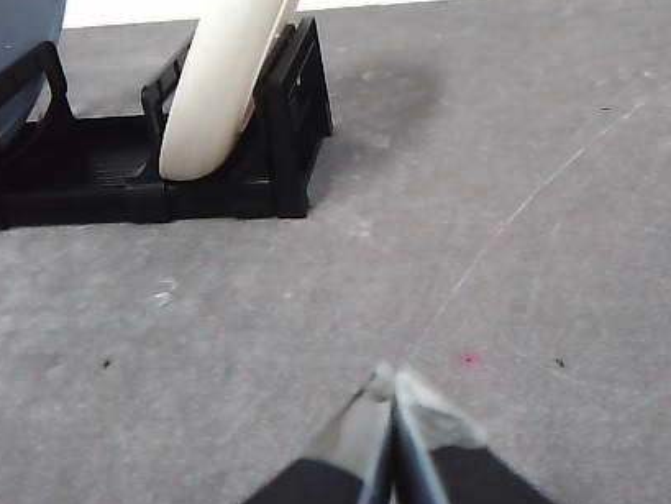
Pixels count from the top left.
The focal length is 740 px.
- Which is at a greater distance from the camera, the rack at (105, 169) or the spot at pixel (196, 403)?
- My answer is the rack at (105, 169).
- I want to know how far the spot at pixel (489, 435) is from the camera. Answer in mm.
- 270 mm.
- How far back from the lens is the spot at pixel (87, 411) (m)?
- Estimated at 0.314 m.
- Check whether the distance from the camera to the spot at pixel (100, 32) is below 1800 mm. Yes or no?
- Yes.
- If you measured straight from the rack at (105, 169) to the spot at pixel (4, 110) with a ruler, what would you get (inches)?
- Somewhere around 2.6 in.
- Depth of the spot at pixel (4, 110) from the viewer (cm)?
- Depth: 46.4 cm.
